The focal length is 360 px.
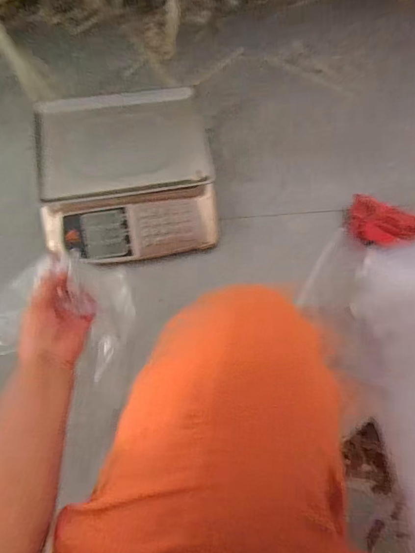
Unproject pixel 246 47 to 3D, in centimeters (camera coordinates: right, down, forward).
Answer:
(10.1, -60.2, 95.5)

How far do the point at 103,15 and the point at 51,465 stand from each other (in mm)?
1032

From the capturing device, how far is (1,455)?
1.091 feet

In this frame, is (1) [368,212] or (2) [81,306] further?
(1) [368,212]

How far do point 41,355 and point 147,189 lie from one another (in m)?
0.436

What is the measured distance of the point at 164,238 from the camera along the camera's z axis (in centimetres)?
74.9

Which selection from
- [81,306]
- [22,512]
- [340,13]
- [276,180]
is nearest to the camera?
[22,512]

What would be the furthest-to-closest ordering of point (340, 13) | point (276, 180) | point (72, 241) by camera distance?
point (340, 13) → point (276, 180) → point (72, 241)

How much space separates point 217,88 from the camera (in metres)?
0.936

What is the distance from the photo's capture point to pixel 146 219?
2.428 feet

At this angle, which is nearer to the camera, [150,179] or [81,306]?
[81,306]

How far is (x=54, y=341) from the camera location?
407mm

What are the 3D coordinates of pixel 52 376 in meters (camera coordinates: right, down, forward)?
(-0.166, 0.108, 0.391)

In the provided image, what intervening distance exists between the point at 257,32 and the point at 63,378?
100.0cm

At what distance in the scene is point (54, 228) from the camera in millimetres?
726

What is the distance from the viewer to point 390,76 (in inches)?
40.06

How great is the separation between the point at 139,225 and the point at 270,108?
1.717ft

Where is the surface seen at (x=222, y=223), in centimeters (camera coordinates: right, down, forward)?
(3.2, -11.4, 78.6)

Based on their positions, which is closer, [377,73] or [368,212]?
[368,212]

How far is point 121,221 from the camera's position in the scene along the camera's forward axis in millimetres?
729

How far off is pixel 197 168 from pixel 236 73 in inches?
14.74

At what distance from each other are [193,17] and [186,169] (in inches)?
19.06

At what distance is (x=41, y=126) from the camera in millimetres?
712
